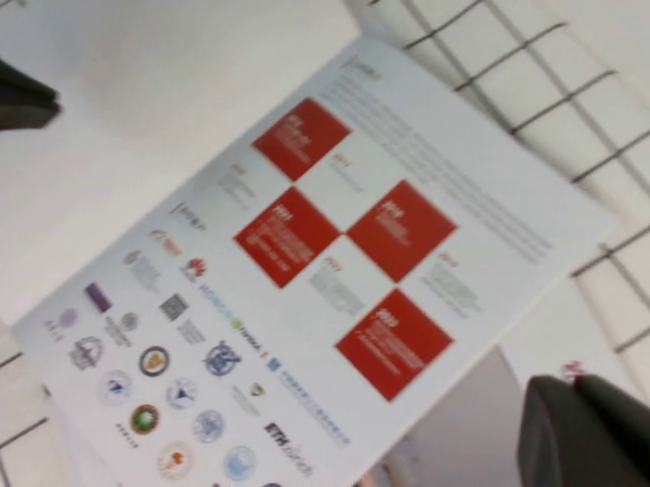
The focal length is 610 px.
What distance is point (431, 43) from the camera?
0.415m

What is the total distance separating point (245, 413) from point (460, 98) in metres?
0.231

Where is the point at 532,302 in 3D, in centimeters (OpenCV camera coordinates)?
(11.6, 2.6, 34.2)

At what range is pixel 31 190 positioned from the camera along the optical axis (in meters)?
0.418

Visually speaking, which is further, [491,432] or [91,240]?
[91,240]

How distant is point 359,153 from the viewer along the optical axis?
0.381 metres

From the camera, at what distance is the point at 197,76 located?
42.8 centimetres

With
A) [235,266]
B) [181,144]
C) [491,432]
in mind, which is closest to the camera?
[491,432]

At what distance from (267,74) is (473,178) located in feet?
0.513

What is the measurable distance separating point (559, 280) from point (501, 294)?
0.033 m

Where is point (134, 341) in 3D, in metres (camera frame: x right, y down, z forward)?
(-0.109, 0.049, 0.359)

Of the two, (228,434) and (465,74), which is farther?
(465,74)

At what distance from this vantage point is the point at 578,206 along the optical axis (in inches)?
14.06

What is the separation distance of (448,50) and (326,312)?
0.645 feet

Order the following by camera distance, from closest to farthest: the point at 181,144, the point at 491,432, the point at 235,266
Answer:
the point at 491,432 < the point at 235,266 < the point at 181,144

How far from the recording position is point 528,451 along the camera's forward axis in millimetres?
113

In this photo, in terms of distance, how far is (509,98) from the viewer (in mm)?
393

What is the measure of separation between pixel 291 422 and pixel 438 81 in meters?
0.228

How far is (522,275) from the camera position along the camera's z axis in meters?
0.347

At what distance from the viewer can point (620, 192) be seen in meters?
0.364

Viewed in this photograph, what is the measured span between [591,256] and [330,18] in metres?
0.232

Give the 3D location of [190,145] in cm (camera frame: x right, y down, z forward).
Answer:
(-8.8, -7.4, 40.8)

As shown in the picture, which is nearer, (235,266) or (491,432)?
(491,432)
